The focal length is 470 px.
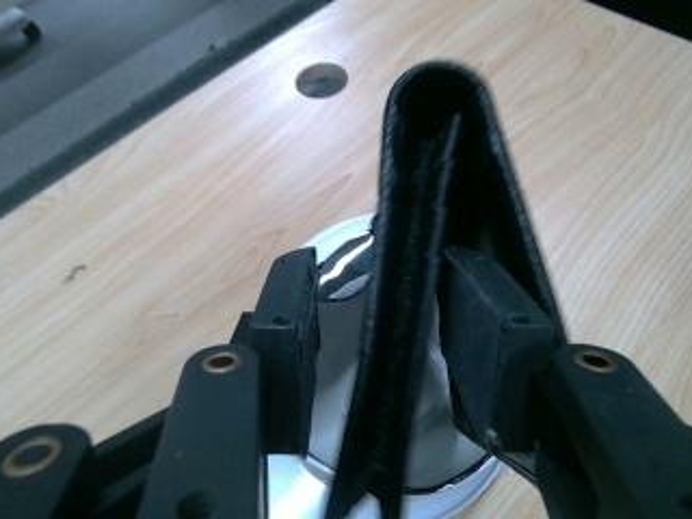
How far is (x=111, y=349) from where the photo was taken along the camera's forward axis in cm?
31.8

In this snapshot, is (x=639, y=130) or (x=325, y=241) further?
(x=639, y=130)

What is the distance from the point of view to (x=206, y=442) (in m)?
0.054

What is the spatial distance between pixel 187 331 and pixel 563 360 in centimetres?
29.0

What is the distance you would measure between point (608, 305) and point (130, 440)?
0.314m

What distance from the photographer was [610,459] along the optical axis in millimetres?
52

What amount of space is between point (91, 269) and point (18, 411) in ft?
0.356

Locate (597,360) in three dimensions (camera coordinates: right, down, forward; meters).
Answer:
(0.037, 0.015, 0.070)

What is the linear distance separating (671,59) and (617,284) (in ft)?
0.783

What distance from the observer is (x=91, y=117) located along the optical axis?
1269 mm

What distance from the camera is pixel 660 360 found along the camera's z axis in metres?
0.287

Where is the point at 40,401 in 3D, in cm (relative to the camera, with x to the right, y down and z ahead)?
(-20.3, 9.4, 30.4)

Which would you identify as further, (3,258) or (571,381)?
(3,258)

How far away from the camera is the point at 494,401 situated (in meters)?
0.078

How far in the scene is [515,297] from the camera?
0.273 feet

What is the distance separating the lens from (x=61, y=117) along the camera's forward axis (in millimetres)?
1283

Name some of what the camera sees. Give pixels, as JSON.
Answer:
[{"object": "wallet", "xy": [405, 269]}]

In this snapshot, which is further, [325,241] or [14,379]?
[14,379]
